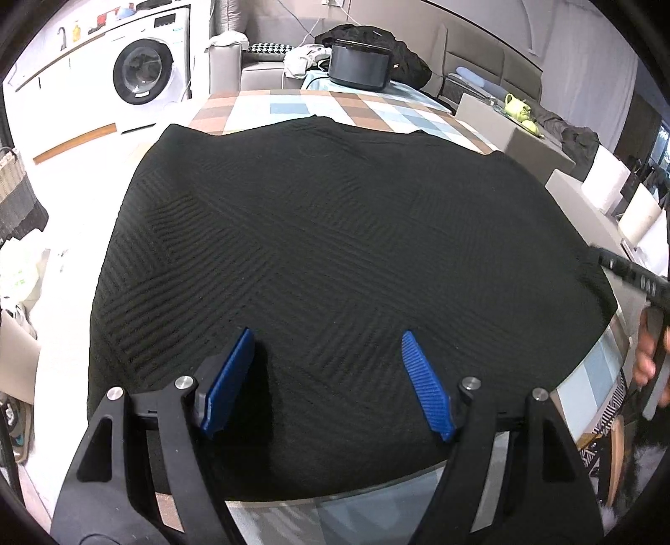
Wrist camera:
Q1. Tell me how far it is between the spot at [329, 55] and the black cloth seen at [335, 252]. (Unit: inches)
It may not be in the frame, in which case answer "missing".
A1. around 66.5 inches

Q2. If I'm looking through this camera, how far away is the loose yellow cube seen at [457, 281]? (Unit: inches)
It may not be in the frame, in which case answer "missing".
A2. missing

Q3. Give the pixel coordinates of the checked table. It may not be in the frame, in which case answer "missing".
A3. [293, 107]

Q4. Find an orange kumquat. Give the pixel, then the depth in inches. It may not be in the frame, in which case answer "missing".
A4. missing

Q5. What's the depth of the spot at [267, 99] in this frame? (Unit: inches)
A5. around 16.5 inches

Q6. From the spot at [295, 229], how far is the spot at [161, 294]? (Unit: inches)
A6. around 3.9 inches

